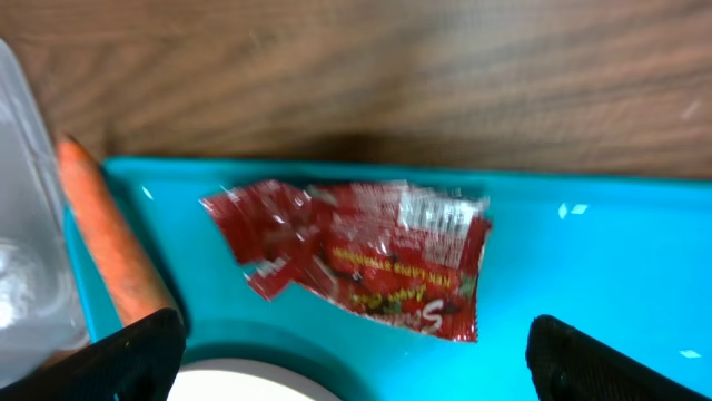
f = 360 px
* **the crumpled red wrapper forward distance from tips along the gripper's axis:** 0.07 m
* **the orange carrot depth along approach from the gripper tips:** 0.08 m
* **the orange carrot offset from gripper (L/R):** left by 0.13 m
